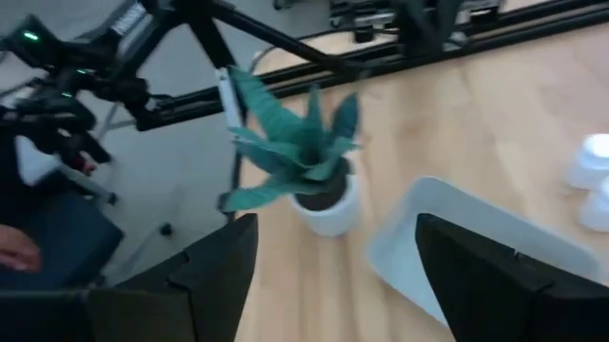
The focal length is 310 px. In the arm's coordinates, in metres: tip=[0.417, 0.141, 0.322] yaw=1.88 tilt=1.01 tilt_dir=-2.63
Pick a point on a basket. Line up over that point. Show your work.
Basket: pixel (402, 242)
Spot straight below the gripper: (398, 340)
Gap right in the image ≈ 0.024 m
Gap up in the image ≈ 0.118 m
Image right, in the arm's axes = (cos(yaw), sin(yaw)) = (cos(1.88), sin(1.88)) = (-0.304, 0.953)
Image up, in the arm's axes = (-sin(yaw), cos(yaw)) = (-0.953, -0.304)
Move = gap right × image right + gap up × image up = 0.024 × (-0.304, 0.953) + 0.118 × (-0.953, -0.304) = (-0.120, -0.013) m
Target = tip + move = (0.417, 0.141) + (-0.120, -0.013) = (0.297, 0.128) m
Length of the move = √((-0.120)² + (-0.013)²) = 0.121 m
Lined up already (within 0.02 m)? 0.121 ≥ 0.02, so no
